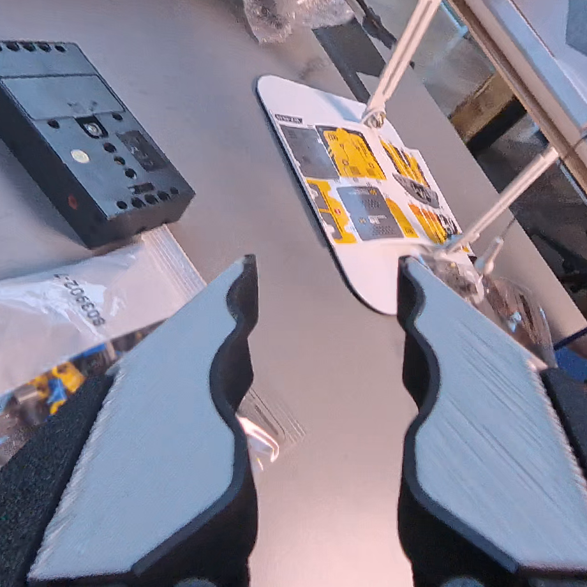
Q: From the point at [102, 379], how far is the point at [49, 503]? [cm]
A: 2.6 cm
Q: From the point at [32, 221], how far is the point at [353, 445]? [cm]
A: 19.1 cm
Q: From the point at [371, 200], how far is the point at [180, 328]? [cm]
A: 31.4 cm
